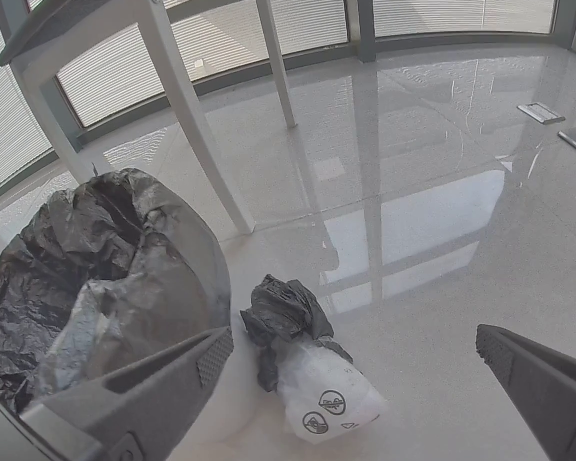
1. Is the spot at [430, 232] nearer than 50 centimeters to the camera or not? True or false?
True
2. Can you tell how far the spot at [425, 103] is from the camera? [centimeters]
About 61 centimeters
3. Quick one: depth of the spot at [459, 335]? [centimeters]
About 26 centimeters
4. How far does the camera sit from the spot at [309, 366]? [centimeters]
About 24 centimeters
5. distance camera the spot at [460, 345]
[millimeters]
About 252 millimeters
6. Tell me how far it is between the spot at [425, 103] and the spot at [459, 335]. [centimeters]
About 63 centimeters
